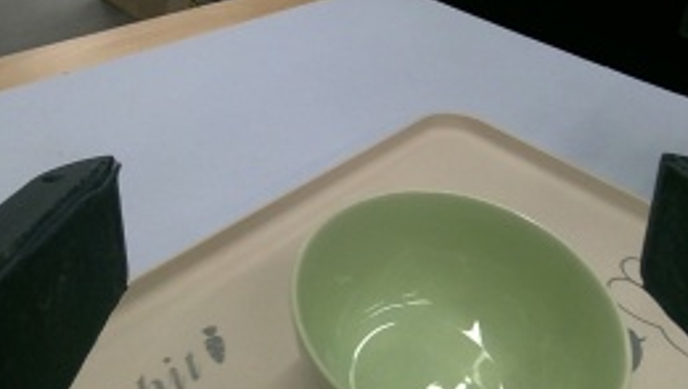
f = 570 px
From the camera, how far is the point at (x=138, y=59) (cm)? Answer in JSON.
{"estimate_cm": 45.3}

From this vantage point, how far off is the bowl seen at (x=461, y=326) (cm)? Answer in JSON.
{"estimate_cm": 27.0}

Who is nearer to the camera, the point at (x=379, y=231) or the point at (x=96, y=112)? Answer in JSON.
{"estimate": "point at (x=379, y=231)"}

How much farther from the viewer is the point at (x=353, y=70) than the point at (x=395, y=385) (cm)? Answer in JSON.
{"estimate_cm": 23.0}

